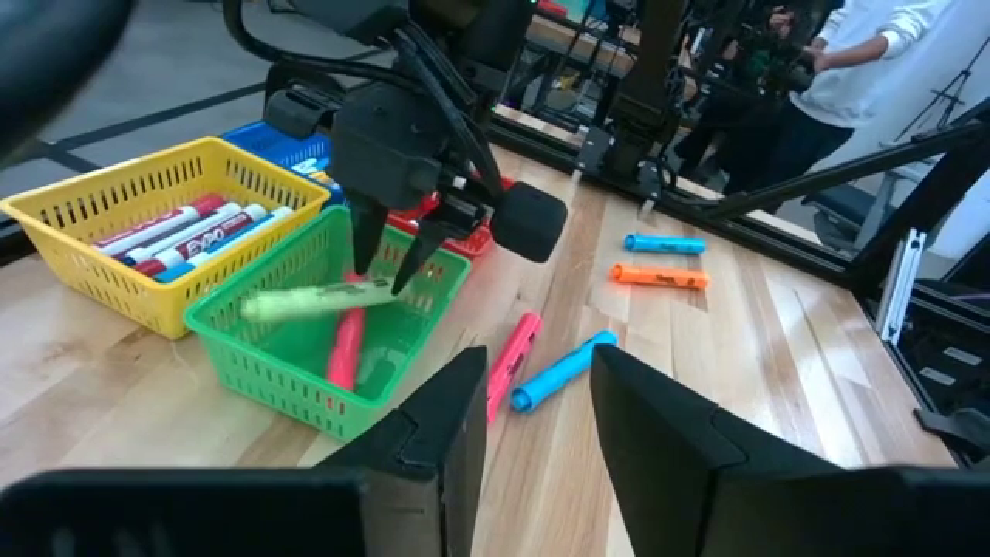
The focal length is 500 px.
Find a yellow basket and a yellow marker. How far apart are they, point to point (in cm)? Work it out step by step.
Yellow basket: pixel (78, 211), depth ≈ 30.6 cm
Yellow marker: pixel (269, 307), depth ≈ 30.2 cm
Offset in the image plane ≈ 13.5 cm
Depth offset = 30.6 - 30.2 = 0.4 cm
Total distance = √(offset in the image plane² + depth offset²) = √(13.5² + 0.4²) = 13.5 cm
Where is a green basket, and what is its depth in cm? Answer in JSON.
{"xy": [266, 358], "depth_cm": 25.2}
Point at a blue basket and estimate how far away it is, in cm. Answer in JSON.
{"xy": [297, 155], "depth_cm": 49.1}
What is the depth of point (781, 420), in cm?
42.2
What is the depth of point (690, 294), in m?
0.544
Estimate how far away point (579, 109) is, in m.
3.195
